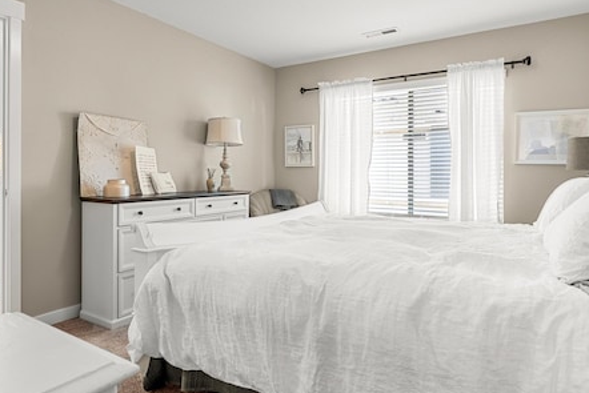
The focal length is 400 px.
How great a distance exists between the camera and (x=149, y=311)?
1899 millimetres

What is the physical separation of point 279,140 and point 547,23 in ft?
10.1

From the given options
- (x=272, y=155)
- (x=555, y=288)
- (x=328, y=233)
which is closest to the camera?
(x=555, y=288)

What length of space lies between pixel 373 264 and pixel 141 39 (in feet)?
9.98

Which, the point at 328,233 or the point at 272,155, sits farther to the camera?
the point at 272,155

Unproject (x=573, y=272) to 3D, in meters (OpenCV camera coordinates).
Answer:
(0.90, 0.25, 1.34)

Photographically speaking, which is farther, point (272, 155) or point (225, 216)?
point (272, 155)

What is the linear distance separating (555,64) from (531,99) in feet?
1.13

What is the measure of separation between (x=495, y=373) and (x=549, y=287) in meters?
0.33

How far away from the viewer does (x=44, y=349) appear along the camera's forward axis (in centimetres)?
67

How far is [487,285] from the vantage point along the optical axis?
4.34ft

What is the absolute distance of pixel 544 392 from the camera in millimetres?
1133

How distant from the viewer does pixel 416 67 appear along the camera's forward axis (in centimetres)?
429

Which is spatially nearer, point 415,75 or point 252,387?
point 252,387

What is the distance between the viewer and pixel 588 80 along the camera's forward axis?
357 cm

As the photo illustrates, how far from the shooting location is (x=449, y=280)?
1379 millimetres

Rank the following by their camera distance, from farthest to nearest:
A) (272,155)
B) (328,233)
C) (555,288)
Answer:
1. (272,155)
2. (328,233)
3. (555,288)

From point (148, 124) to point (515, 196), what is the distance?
3.52 metres

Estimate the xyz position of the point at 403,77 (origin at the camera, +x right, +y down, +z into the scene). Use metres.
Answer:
(1.18, -1.30, 4.36)

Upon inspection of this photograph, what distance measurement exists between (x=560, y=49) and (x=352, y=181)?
2.29 meters

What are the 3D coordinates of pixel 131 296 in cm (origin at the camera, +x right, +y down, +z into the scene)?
(-123, 75, 296)

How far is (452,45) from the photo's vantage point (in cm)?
409

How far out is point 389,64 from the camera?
445 centimetres
